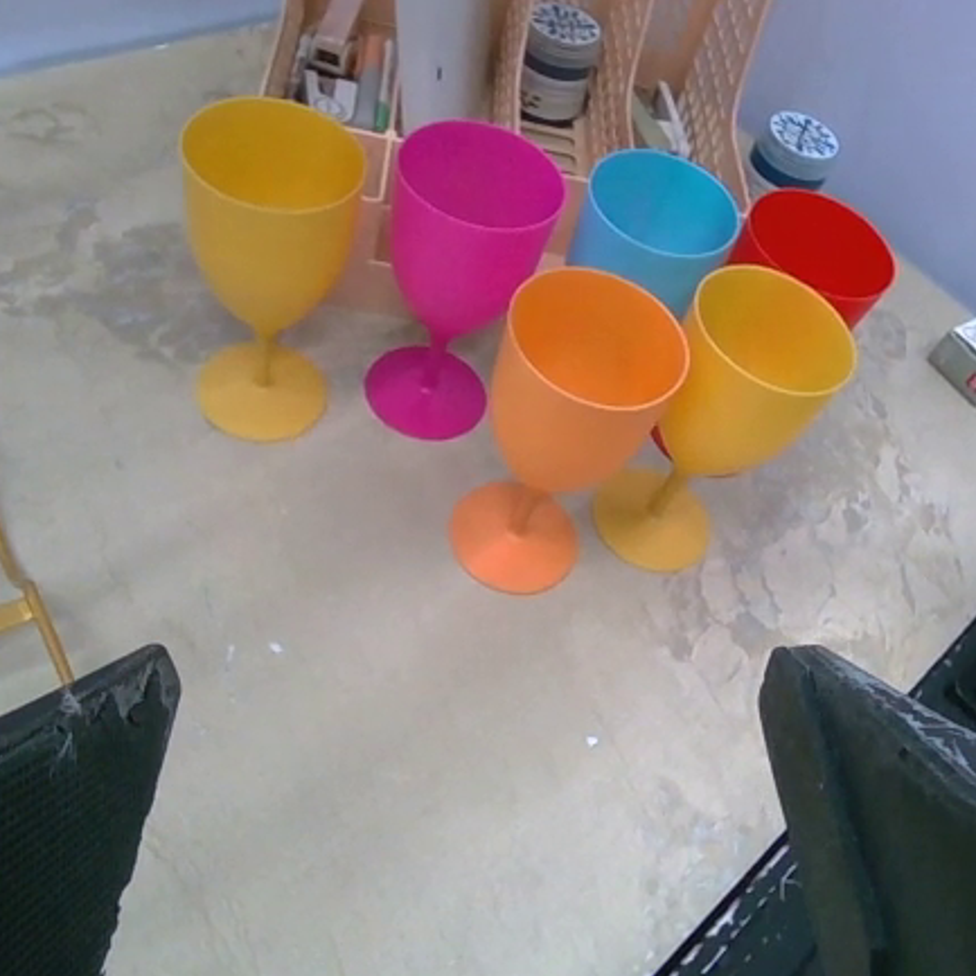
Query: What's the distance to the yellow goblet @ (269,154) from the camera position? (in cm)
Result: about 47.5 cm
Query: Tell me how much farther the gripper must advance to line up with the pink goblet @ (474,181). (in cm)
Result: about 38.2 cm
Query: lateral offset of the yellow goblet @ (269,154) from the gripper fingers? (in cm)
Result: 12.5 cm to the left
Query: Determine the left-right offset of the pink goblet @ (474,181) from the fingertips. (in cm)
Result: 2.6 cm to the left
